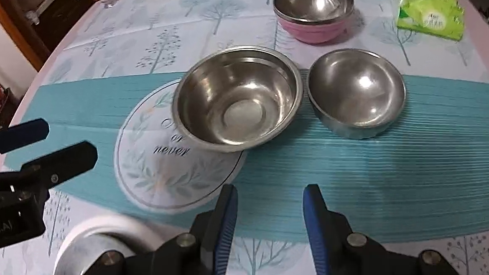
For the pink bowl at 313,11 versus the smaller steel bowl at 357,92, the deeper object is the pink bowl.
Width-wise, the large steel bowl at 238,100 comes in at 0.151 m.
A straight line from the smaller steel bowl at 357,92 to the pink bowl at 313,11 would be 0.172 m long.
